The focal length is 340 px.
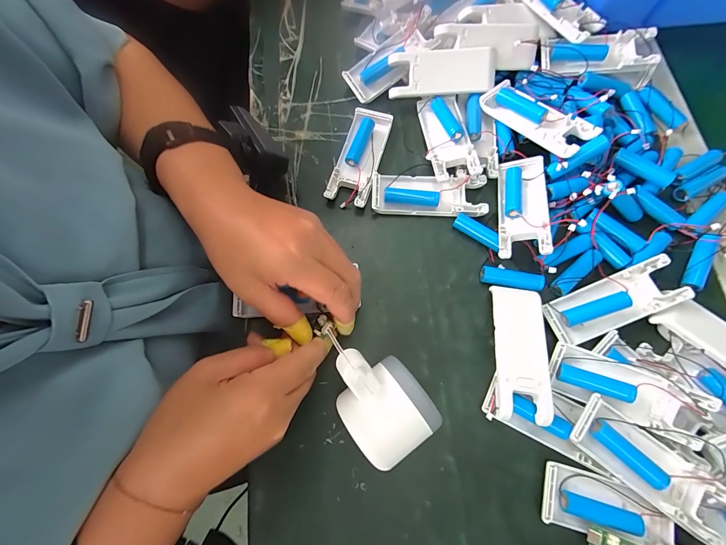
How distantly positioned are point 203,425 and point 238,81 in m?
0.465

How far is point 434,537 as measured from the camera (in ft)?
0.795

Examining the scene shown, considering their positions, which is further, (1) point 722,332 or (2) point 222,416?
(1) point 722,332

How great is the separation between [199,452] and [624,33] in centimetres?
50.0

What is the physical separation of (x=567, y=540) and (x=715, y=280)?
24.6 centimetres

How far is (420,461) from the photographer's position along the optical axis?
25.8 cm

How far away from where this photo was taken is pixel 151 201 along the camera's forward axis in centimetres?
26.0

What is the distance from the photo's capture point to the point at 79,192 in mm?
208

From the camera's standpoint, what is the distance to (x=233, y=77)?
0.475 metres

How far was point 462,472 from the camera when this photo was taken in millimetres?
255

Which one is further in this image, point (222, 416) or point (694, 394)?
point (694, 394)

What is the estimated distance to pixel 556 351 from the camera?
26.2 centimetres

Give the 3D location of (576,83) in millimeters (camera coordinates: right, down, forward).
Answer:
(212, -187, 334)

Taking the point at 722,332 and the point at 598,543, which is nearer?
the point at 598,543

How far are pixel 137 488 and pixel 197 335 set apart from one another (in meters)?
0.112

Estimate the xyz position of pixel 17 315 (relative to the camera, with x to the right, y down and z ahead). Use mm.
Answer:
(-180, 22, 175)

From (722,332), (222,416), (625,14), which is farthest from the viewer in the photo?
(625,14)

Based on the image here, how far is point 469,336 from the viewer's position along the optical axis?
11.22 inches

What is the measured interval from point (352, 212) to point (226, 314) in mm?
152

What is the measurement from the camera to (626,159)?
302 millimetres

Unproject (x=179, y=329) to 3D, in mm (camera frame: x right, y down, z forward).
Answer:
(-141, 43, 258)

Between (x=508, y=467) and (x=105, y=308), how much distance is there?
300 millimetres

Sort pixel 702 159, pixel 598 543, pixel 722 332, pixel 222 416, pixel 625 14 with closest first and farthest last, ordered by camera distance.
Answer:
pixel 222 416 → pixel 598 543 → pixel 722 332 → pixel 702 159 → pixel 625 14
